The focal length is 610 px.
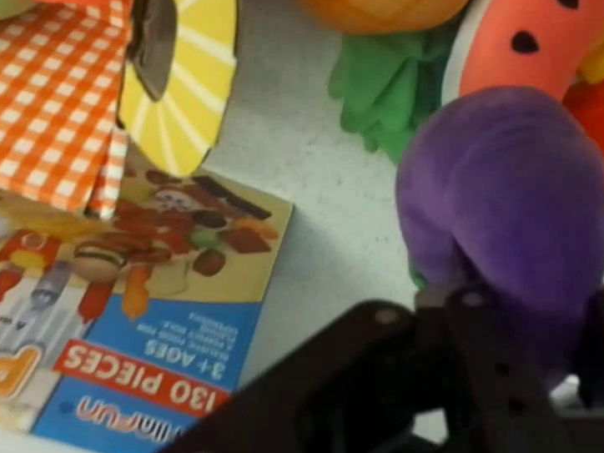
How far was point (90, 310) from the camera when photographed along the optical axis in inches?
10.71

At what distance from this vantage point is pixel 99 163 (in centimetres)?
24.8

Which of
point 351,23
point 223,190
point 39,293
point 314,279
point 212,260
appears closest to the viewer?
point 351,23

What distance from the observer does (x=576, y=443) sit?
0.086m

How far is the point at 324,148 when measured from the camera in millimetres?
325

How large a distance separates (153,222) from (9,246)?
6.1cm

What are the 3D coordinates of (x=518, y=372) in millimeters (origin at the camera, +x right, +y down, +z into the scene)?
(34, 23, 93)

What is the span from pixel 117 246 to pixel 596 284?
0.226 metres

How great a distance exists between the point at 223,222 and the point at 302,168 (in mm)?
51

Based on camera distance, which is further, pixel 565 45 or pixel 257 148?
pixel 257 148

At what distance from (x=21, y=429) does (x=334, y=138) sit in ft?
0.603

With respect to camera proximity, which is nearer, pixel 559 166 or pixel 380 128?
pixel 559 166

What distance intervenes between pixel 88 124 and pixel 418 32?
0.448 ft

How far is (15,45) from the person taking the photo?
26.9cm

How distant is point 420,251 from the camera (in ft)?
0.536

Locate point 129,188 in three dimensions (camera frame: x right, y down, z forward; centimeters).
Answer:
(-8.6, -2.0, 32.8)

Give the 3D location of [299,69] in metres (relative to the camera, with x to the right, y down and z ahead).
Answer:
(-0.001, -0.076, 0.296)

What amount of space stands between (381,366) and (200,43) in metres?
0.101

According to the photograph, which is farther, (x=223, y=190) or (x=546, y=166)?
(x=223, y=190)

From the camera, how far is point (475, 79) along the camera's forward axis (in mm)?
226

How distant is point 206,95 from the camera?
17.4 centimetres

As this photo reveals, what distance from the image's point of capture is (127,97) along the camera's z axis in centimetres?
20.4

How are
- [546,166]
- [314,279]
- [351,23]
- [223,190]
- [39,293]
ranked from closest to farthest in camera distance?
1. [546,166]
2. [351,23]
3. [39,293]
4. [223,190]
5. [314,279]
